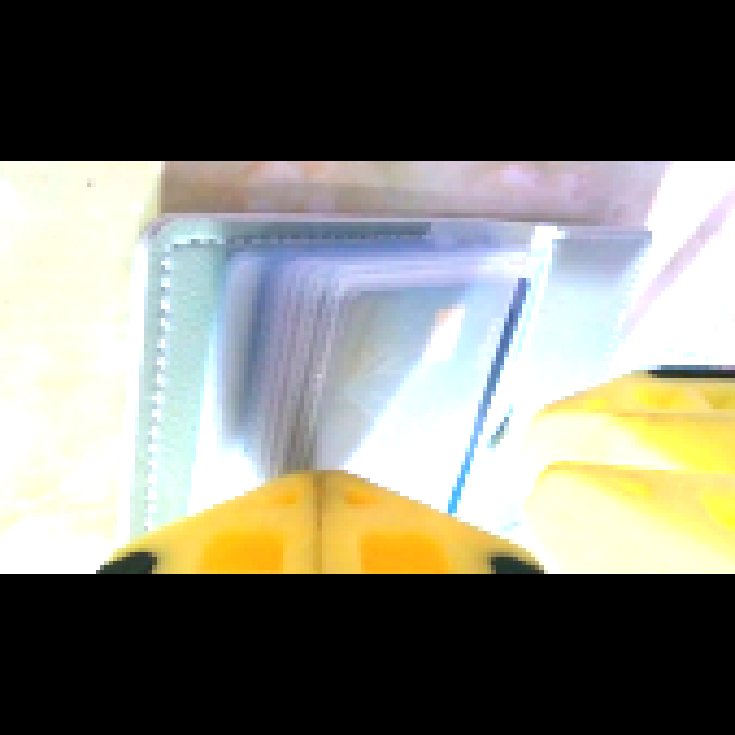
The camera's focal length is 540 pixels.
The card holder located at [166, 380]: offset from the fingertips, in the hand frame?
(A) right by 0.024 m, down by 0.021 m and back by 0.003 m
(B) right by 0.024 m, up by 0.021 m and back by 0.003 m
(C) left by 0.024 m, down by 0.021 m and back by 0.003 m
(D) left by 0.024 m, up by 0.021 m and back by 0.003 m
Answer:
(D)
